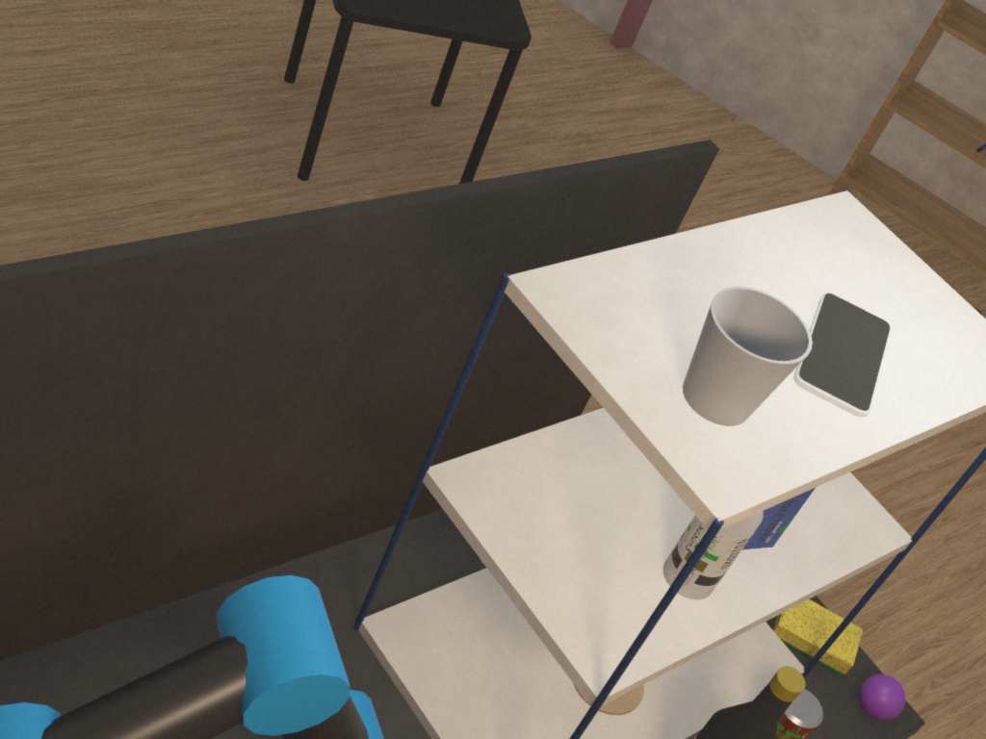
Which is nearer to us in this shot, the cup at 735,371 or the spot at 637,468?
The cup at 735,371.
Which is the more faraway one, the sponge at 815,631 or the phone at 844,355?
The sponge.
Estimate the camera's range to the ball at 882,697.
176 centimeters.
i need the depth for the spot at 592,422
158 centimeters.
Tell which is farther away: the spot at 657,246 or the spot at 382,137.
The spot at 382,137.
